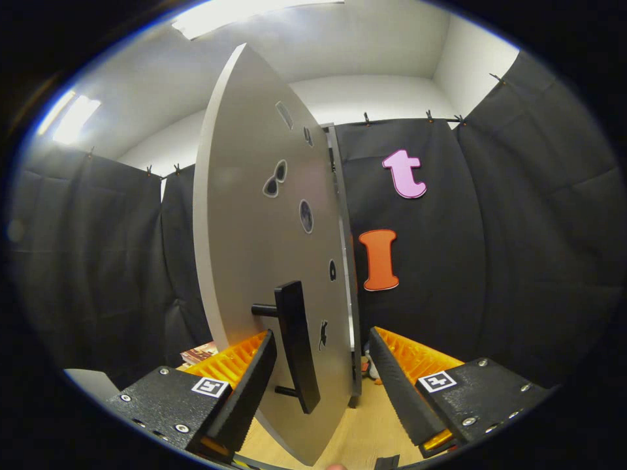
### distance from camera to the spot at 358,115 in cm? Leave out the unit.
112.9

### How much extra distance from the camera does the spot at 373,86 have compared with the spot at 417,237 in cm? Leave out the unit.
31.6

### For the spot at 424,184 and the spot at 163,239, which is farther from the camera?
spot at 163,239

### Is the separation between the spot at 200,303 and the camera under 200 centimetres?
Yes.

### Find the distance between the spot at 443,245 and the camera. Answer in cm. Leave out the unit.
79.2

